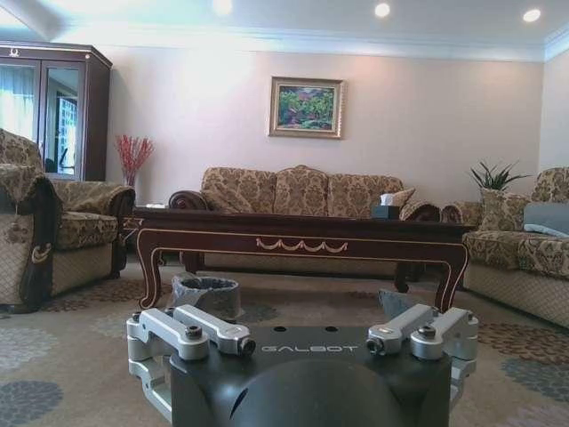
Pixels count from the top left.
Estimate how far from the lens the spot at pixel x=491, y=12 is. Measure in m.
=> about 3.330 m
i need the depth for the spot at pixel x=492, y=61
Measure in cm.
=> about 379.1 cm
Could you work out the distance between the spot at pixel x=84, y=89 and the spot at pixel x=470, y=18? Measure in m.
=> about 3.893 m
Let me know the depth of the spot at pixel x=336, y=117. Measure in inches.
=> about 148.9 in
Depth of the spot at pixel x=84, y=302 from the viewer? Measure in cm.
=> about 179.1 cm
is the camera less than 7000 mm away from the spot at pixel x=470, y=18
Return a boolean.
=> true
